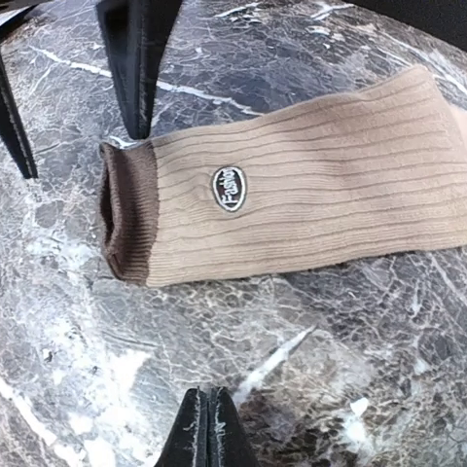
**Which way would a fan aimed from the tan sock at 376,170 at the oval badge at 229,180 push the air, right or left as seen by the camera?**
left

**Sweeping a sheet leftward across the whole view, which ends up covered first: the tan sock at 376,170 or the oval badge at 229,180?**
the tan sock

